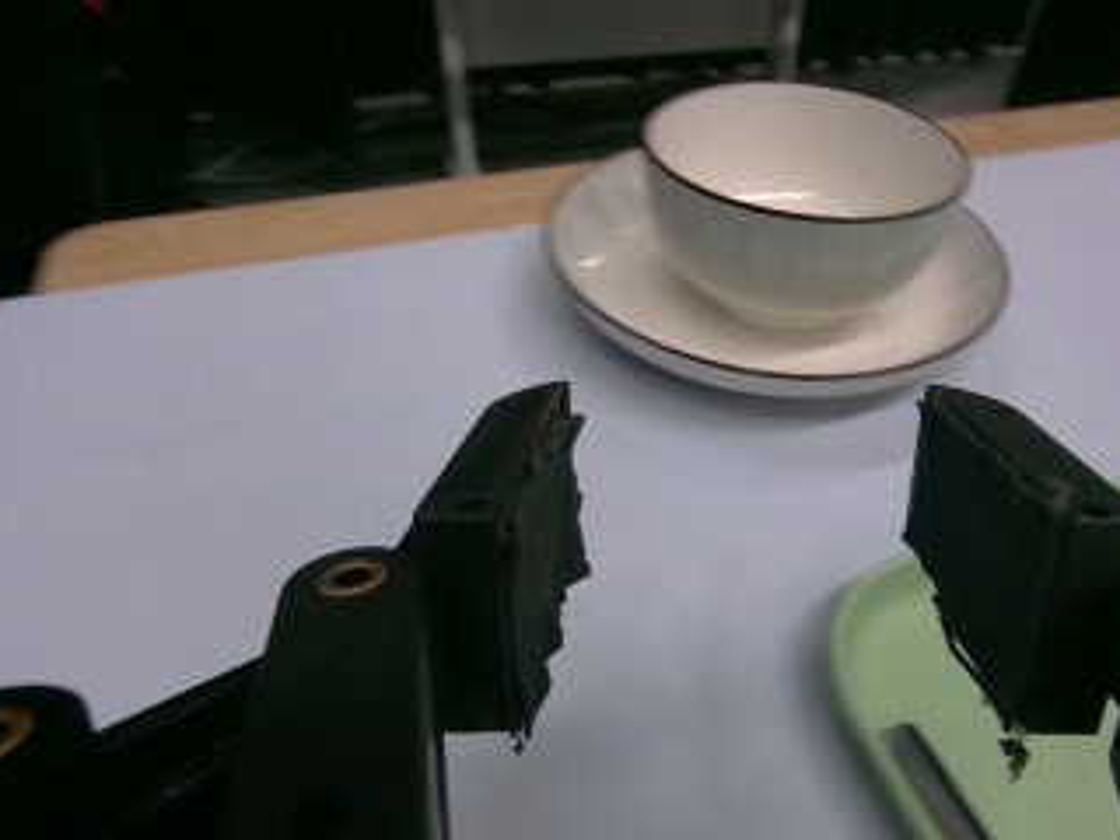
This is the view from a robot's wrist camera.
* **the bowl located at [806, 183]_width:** 9.8 cm
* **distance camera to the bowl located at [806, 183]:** 31.7 cm
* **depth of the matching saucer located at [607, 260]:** 31.8 cm
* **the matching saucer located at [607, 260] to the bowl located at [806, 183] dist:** 8.9 cm
